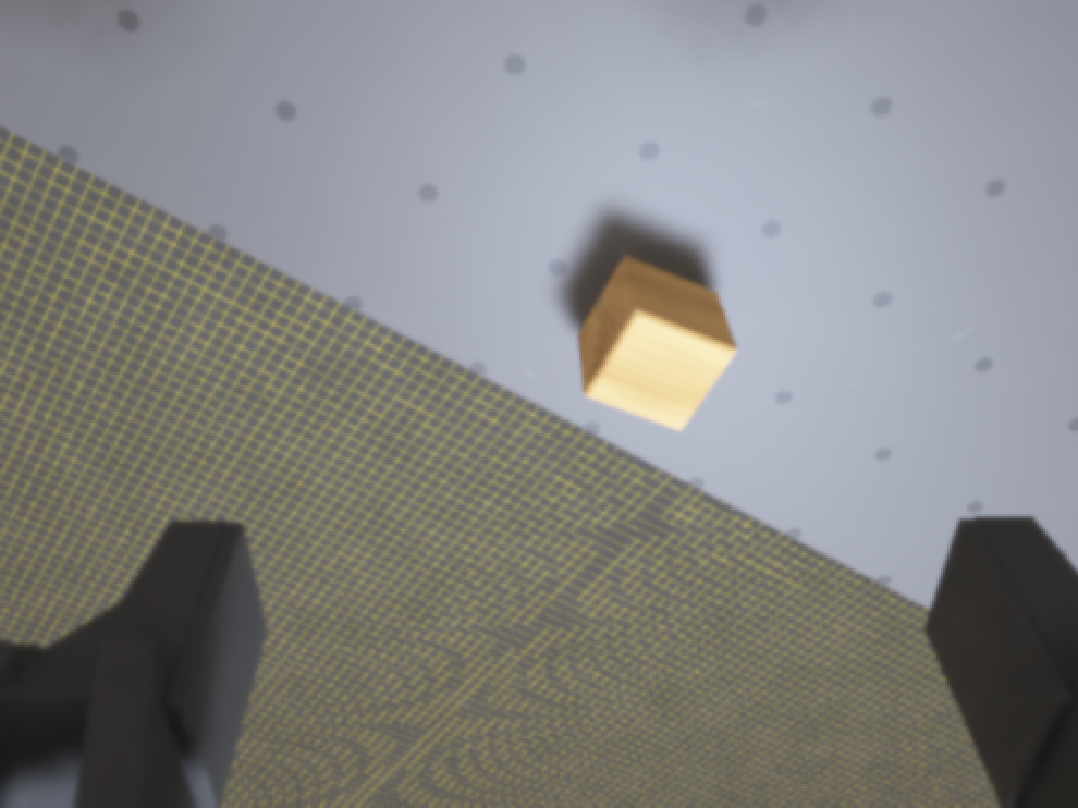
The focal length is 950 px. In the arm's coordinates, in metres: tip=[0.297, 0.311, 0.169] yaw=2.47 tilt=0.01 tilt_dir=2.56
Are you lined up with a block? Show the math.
Block: at (654, 343)
Where the gripper would land: (560, 225)
Error right in the picture ≈ 0.020 m
Error up in the picture ≈ -0.017 m
Picture right, in the arm's axes = (cos(yaw), sin(yaw)) = (cos(2.47), sin(2.47)) = (-0.783, 0.622)
Picture up, in the arm's axes = (-sin(yaw), cos(yaw)) = (-0.622, -0.783)
Move = error right * picture right + error up * picture up = 0.020 * (-0.783, 0.622) + (-0.017) * (-0.622, -0.783) = (-0.005, 0.026) m
Goal = tip + move = (0.297, 0.311) + (-0.005, 0.026) = (0.292, 0.337) m
Length of the move = sqrt((-0.005)^2 + 0.026^2) = 0.026 m
Lined up (within 0.02 m)? 0.026 >= 0.02, so no
